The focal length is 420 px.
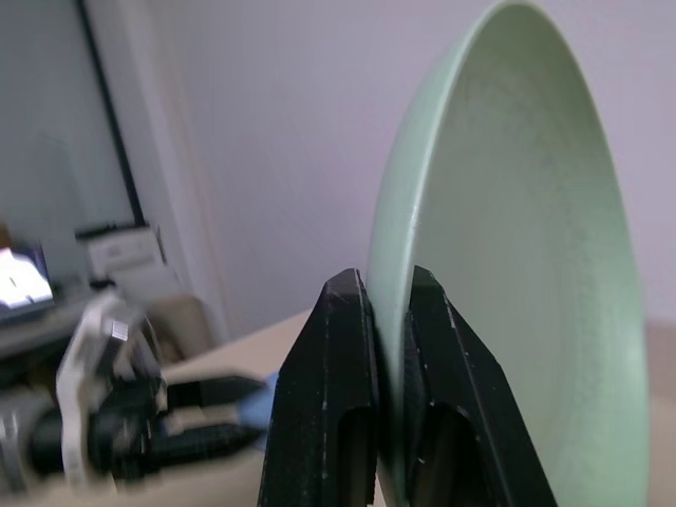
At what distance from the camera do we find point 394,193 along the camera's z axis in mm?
76

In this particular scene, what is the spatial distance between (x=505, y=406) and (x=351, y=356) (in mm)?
24

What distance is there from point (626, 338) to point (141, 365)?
281 millimetres

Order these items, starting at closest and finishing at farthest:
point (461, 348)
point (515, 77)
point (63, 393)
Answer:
point (461, 348), point (515, 77), point (63, 393)

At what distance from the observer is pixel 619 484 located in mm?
162

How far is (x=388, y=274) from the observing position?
7.2 cm

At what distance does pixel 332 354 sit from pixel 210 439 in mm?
224

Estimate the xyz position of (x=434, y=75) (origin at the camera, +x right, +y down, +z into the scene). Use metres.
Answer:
(0.020, -0.036, 0.083)

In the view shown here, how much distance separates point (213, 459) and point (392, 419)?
0.224m

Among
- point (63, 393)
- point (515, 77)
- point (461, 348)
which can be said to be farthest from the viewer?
point (63, 393)

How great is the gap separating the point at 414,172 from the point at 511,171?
102 millimetres

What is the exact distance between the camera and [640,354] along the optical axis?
7.33 inches

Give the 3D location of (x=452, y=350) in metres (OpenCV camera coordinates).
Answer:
(0.018, 0.015, 0.064)

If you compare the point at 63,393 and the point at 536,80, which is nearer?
the point at 536,80

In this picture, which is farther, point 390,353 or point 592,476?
point 592,476

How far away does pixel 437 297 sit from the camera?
0.232 feet

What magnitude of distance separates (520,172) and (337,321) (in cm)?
12.6

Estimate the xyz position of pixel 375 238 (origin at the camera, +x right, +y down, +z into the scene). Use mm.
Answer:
(8, -3, 78)

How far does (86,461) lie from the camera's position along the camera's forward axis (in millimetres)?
239

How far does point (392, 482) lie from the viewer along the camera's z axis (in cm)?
6.7

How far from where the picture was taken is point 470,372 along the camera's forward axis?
0.062m

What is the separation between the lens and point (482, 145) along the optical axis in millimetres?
139

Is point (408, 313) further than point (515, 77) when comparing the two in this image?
No
